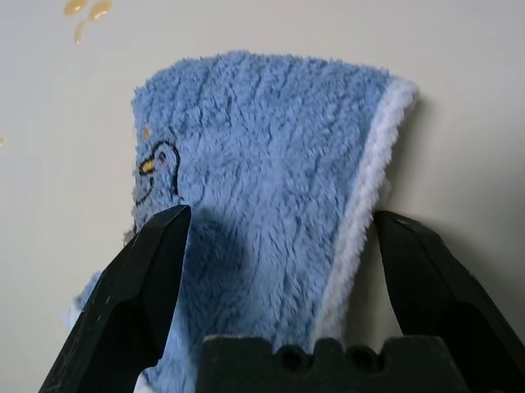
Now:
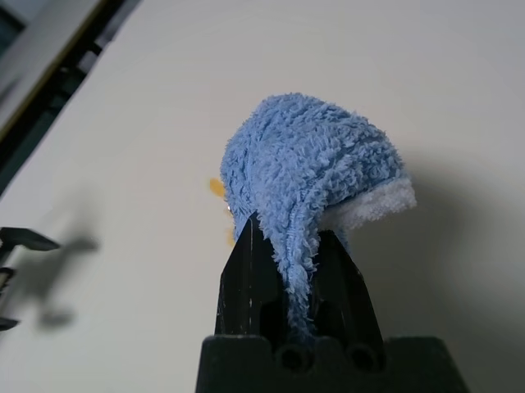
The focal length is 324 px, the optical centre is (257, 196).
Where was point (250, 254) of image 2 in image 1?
on the gripper
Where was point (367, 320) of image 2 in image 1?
on the gripper
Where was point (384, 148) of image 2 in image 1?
moved
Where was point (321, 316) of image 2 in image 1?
on the gripper
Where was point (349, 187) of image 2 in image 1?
moved
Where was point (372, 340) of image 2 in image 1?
on the gripper
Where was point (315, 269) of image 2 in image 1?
on the gripper
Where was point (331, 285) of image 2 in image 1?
on the gripper
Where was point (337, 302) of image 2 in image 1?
on the gripper
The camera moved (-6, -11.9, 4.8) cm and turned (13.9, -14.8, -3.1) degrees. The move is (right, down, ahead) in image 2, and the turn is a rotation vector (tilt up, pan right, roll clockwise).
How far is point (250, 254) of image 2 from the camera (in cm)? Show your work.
In image 1: it moves with the camera, so can't triangulate
Estimated depth ≈ 8.9 cm
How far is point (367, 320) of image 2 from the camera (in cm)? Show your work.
In image 1: it moves with the camera, so can't triangulate
Estimated depth ≈ 7.2 cm
